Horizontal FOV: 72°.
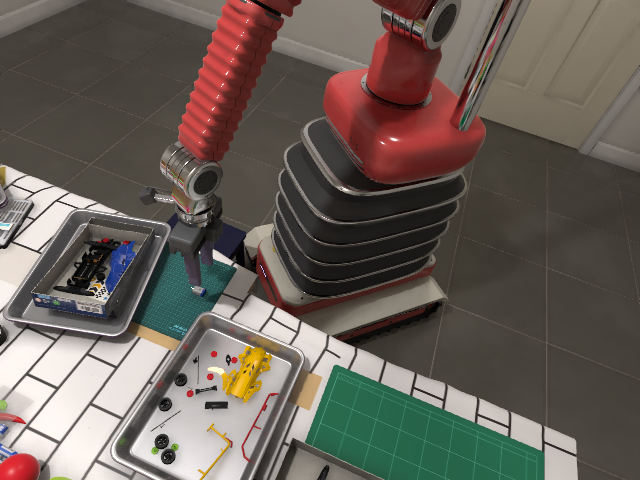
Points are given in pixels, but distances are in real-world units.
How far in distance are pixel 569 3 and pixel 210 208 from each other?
2.286m

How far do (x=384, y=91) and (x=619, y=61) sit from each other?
1.958 m

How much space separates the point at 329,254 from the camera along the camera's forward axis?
120.2cm

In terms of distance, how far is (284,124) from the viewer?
233.2cm

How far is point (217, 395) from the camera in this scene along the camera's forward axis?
844 millimetres

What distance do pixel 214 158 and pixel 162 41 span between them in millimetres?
2438

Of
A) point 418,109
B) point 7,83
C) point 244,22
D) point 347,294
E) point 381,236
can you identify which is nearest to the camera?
point 244,22

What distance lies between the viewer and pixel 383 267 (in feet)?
4.368

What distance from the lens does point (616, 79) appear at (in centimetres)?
230.3

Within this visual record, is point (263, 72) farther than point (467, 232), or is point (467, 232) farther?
point (263, 72)

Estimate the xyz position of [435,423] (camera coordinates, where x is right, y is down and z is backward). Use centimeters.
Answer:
(23.1, 36.7, -87.6)

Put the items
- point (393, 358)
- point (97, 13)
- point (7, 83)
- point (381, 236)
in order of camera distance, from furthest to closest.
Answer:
point (97, 13) → point (7, 83) → point (393, 358) → point (381, 236)

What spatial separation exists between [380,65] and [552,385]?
1270 millimetres

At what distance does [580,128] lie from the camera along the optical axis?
2532 millimetres

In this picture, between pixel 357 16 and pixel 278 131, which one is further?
pixel 357 16

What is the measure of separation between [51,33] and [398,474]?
296.3 centimetres

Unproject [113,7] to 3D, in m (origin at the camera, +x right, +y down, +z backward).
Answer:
(-1.370, -1.543, -2.904)

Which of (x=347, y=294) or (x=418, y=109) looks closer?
(x=418, y=109)

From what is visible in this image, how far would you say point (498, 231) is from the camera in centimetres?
203.8

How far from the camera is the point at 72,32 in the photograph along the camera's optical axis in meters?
2.613

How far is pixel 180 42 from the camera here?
2736 millimetres

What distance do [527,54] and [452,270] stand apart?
54.31 inches

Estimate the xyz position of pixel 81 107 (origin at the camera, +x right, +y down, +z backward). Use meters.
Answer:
(-1.177, -0.654, -2.160)
